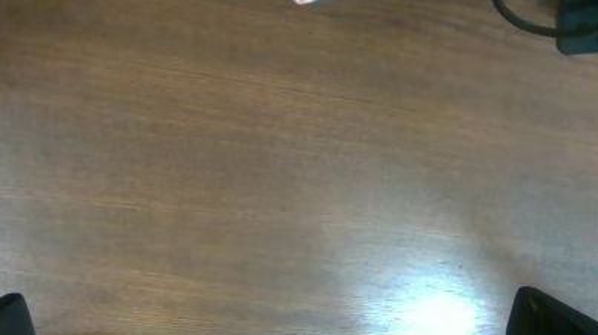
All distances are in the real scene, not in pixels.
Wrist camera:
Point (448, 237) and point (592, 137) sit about 16 cm from each other.
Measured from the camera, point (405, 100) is 40 cm away.
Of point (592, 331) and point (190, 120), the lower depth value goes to point (592, 331).
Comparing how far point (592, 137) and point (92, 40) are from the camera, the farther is point (592, 137).
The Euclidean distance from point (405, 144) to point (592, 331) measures 34 cm.
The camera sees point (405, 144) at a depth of 41 cm.
